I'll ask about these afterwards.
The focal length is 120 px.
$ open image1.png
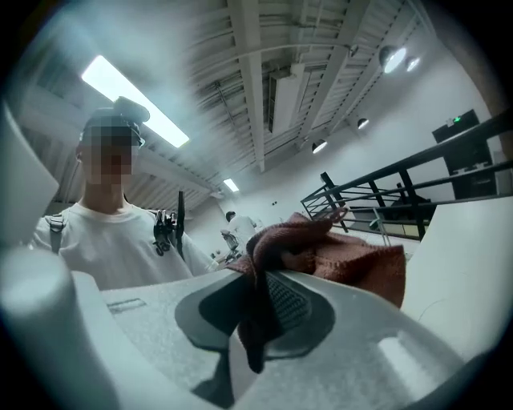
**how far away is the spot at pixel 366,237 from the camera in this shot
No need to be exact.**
1.4 meters.

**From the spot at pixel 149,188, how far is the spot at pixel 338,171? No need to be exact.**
6.1 meters.

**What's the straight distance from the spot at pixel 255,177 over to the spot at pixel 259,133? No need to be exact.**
2.3 meters.

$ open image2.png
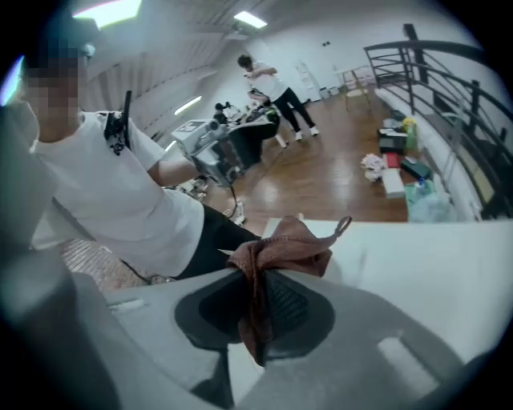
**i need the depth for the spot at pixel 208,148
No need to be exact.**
0.2 meters.

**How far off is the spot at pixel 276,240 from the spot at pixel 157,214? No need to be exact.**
0.4 meters.

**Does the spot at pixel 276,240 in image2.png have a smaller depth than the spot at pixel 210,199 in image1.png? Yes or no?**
Yes.

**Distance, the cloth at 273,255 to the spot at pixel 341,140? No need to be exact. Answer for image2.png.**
2.0 meters.

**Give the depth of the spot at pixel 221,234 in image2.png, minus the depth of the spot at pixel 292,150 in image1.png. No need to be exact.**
-4.0 meters.

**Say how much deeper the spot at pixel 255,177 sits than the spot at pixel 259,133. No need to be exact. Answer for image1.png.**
2.3 meters.

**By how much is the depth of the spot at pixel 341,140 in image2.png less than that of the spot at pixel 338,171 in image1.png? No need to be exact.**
2.9 meters.

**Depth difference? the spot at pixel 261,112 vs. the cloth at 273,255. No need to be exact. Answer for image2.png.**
1.7 meters.

